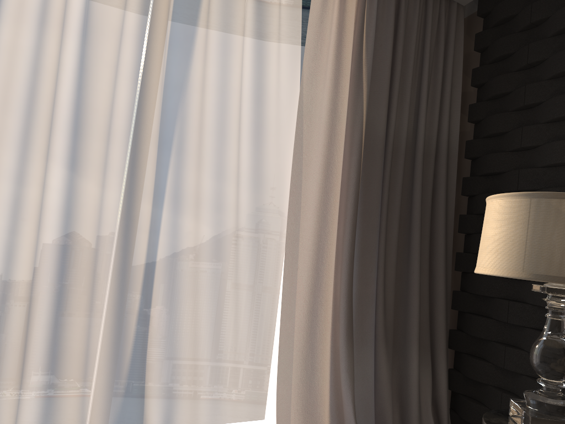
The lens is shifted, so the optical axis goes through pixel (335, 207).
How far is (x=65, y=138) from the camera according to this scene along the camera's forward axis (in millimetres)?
1741

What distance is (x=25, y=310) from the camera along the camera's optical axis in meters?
1.59

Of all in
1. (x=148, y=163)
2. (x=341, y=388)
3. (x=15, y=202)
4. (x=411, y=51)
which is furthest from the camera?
(x=411, y=51)

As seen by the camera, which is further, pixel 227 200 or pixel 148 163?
pixel 227 200

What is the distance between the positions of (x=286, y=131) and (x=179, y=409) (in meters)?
1.23

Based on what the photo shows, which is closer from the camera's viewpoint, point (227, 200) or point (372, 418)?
point (227, 200)

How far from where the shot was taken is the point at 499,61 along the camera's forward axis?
2.50 m

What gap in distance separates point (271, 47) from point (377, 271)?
1138 millimetres

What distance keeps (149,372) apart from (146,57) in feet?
3.95

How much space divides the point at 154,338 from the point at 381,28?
5.85ft

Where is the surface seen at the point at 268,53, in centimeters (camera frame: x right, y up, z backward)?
(-29, 67, -211)

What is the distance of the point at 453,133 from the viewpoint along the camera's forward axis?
8.82 ft

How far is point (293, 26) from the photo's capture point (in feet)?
7.29

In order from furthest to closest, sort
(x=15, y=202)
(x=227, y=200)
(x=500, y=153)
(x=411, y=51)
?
(x=411, y=51) → (x=500, y=153) → (x=227, y=200) → (x=15, y=202)

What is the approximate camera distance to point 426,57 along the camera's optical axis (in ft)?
8.44

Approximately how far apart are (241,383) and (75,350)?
0.69 metres

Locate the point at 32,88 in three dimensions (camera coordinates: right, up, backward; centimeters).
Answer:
(-101, 40, -162)

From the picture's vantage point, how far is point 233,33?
2.02 metres

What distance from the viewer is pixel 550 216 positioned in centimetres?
122

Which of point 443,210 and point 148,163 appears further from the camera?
point 443,210

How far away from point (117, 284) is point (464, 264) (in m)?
1.62

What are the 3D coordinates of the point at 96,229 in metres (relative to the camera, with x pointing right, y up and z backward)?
(-0.85, -0.08, -1.72)

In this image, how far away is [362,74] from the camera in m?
2.33
